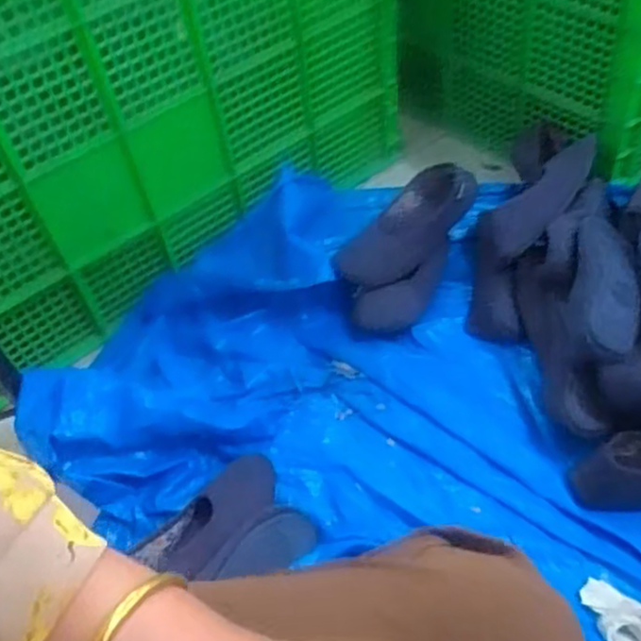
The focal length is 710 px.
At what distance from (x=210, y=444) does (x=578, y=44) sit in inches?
31.47

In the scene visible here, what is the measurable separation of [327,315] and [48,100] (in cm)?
45.4

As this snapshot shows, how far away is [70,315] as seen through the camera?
1063 millimetres

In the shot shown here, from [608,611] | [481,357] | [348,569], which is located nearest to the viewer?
[348,569]

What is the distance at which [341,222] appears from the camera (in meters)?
1.206

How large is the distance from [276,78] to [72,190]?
34.9 centimetres

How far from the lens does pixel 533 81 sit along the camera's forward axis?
1.195 metres

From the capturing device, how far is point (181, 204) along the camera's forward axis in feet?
3.570

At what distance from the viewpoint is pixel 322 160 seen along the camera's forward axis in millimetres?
1247

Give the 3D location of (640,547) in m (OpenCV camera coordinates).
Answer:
(0.369, 0.261, 0.787)

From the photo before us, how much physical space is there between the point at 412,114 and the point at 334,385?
659 mm

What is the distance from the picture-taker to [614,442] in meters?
0.835

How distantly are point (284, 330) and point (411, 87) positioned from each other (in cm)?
61.4

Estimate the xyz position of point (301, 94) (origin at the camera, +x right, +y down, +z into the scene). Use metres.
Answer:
(-0.028, -0.354, 1.149)

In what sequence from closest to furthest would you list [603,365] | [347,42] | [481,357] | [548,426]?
[603,365] → [548,426] → [481,357] → [347,42]

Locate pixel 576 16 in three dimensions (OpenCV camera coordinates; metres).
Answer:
(0.375, -0.442, 1.057)

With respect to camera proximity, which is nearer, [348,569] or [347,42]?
[348,569]

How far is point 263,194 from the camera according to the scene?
1.181m

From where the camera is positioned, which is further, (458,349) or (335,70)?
(335,70)

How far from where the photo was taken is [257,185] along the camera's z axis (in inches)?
45.95

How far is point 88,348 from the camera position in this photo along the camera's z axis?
113.1 centimetres

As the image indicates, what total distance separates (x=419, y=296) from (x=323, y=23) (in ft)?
1.459

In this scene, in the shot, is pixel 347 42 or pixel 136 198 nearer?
pixel 136 198
